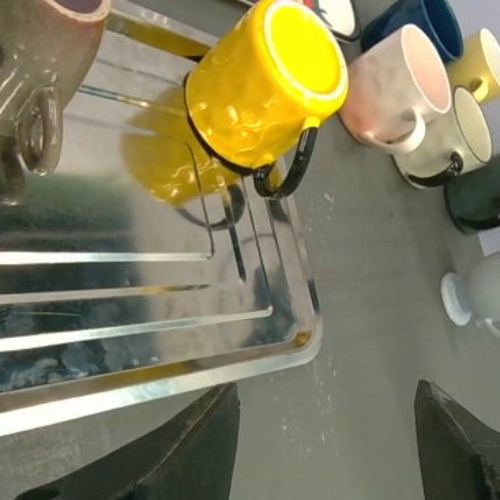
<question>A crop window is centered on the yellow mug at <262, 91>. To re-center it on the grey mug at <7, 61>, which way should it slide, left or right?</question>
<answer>left</answer>
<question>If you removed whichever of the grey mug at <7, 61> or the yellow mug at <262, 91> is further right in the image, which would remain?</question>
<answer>the grey mug</answer>
